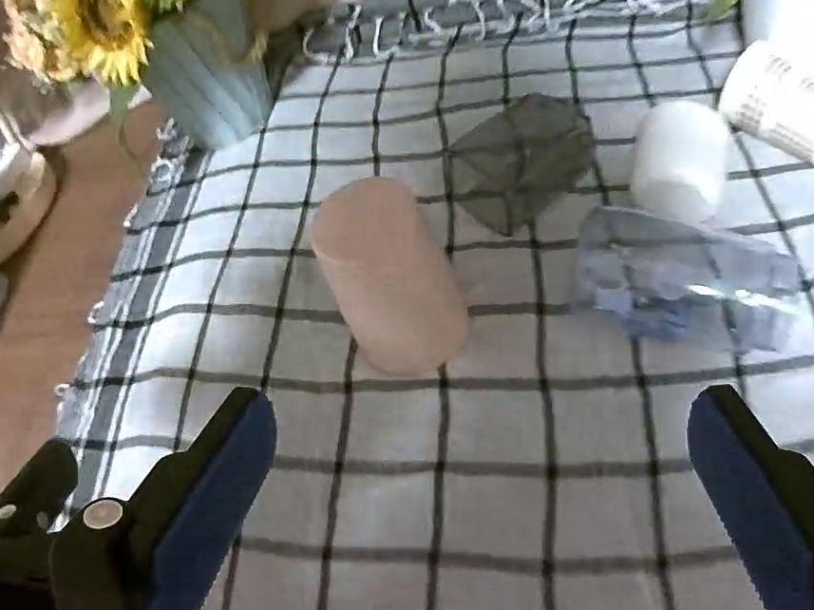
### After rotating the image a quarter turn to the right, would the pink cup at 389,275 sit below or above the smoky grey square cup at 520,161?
above

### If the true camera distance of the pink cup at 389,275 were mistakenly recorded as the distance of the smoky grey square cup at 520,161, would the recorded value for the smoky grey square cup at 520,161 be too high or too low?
too low

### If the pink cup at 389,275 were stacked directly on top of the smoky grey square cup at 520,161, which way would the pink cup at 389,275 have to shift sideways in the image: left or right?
right

